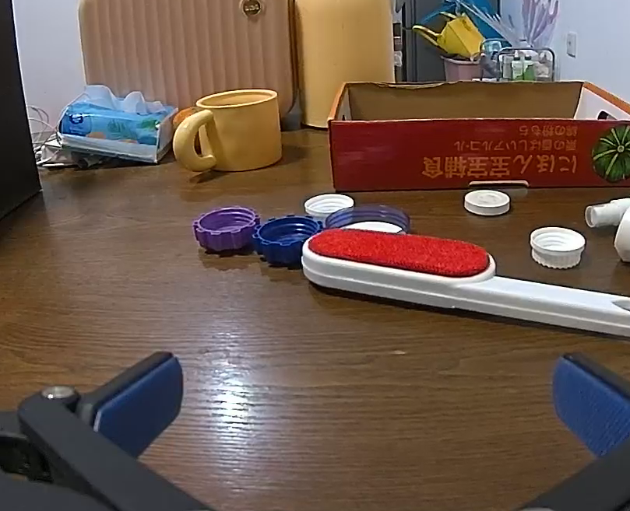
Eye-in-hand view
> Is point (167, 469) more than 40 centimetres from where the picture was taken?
No
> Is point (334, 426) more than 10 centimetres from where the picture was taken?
Yes
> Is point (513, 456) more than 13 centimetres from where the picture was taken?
Yes
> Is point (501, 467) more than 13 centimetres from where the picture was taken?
Yes
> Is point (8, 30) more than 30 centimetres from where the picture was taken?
Yes
